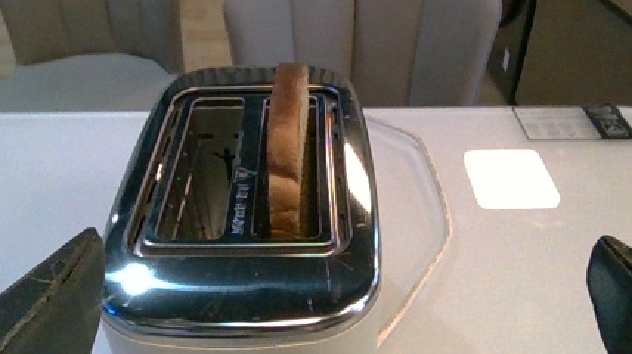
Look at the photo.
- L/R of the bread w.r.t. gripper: left
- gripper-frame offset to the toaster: 1.2 inches to the left; 6.3 inches down; 4.2 inches forward
